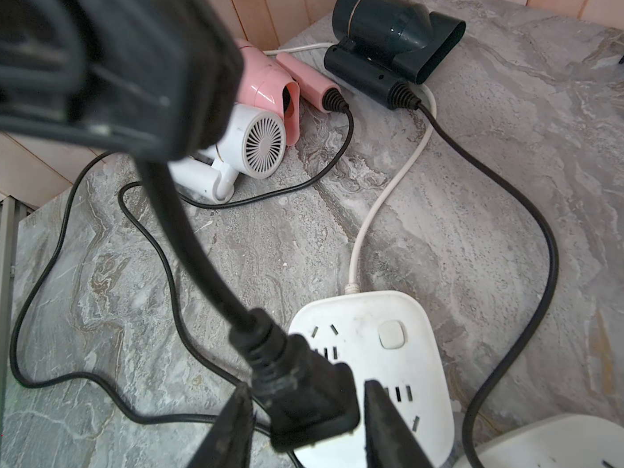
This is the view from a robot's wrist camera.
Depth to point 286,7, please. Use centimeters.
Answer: 50.6 cm or so.
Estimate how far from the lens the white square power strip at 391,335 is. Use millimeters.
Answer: The white square power strip at 391,335 sits about 190 mm away.
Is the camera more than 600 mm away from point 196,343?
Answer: No.
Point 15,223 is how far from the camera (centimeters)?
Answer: The depth is 44.2 cm.
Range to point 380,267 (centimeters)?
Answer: About 24.7 cm.
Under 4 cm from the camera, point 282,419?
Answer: No.
